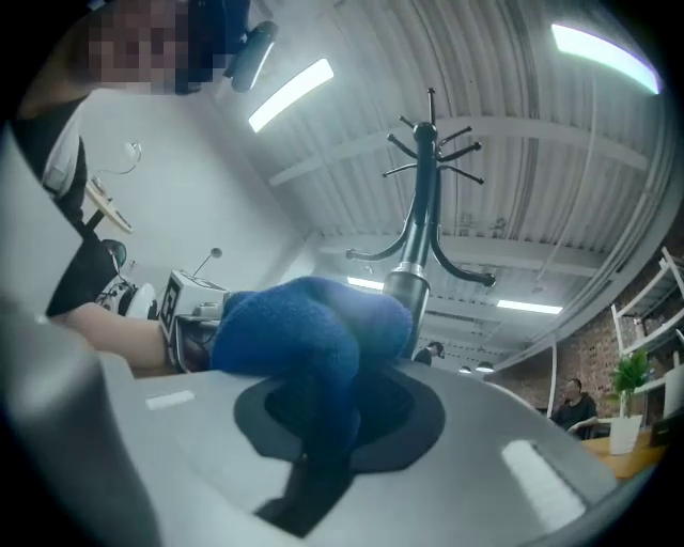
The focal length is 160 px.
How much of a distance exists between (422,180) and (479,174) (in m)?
2.137

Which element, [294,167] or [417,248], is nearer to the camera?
[417,248]

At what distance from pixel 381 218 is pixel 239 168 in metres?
2.418

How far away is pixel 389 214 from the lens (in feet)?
7.884

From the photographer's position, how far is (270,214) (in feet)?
8.614

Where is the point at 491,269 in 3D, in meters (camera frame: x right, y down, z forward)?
(2.513, -0.024, 2.231)

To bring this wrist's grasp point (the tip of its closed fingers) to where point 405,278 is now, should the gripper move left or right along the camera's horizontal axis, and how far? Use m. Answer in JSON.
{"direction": "right", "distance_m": 0.066}

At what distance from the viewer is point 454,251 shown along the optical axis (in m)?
2.022

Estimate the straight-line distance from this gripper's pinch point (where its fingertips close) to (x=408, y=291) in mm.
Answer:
85

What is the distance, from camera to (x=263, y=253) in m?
2.668

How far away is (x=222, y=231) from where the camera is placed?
80.66 inches

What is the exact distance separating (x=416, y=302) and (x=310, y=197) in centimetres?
307.2

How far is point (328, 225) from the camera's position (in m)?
3.255

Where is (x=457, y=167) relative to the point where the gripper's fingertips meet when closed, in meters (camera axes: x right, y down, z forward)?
(1.280, -1.232, 1.315)

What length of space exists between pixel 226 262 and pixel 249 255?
406 millimetres

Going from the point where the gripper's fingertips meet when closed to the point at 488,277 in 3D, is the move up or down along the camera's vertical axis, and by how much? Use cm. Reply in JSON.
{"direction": "up", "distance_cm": 4.4}

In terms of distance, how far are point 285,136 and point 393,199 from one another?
187.2 cm

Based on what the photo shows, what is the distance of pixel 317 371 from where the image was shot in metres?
0.070

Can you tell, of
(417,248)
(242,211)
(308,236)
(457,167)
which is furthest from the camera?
(308,236)

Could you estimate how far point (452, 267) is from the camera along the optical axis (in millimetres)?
193

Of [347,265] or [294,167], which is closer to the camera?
[294,167]

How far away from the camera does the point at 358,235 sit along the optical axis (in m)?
3.066

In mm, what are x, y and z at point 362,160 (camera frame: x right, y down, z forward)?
(229, -1455, 1879)

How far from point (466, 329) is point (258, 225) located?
532.9 centimetres

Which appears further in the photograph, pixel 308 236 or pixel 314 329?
pixel 308 236

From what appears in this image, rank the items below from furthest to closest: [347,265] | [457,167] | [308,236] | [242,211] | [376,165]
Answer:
[347,265]
[308,236]
[242,211]
[376,165]
[457,167]

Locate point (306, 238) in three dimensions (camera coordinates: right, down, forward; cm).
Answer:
(-83.4, -69.0, 334.2)
